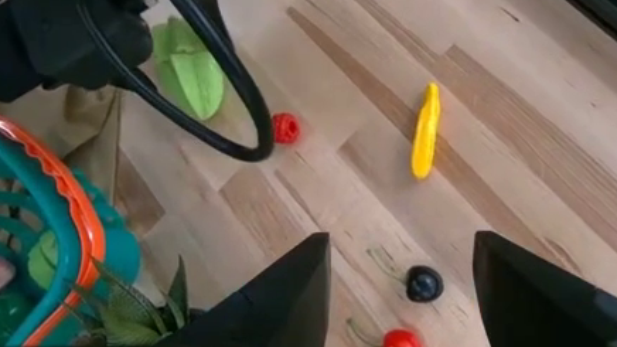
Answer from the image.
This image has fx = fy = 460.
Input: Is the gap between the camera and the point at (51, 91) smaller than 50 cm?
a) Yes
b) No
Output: a
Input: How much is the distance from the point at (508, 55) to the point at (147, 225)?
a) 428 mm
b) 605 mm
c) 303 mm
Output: c
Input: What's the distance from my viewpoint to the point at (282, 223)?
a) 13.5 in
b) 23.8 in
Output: a
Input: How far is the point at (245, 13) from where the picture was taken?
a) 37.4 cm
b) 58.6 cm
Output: a
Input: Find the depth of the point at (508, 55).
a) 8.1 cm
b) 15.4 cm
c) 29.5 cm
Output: c
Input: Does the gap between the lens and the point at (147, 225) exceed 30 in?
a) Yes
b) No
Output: b
